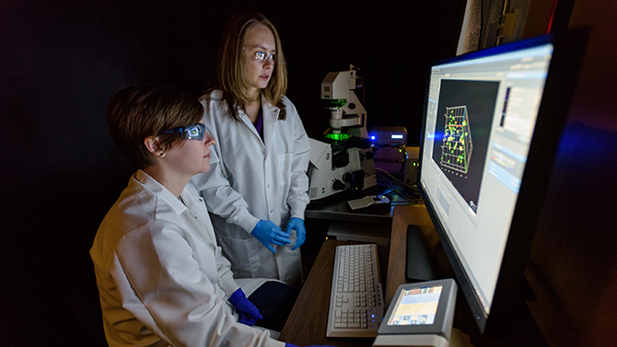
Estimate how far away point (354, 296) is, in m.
0.900
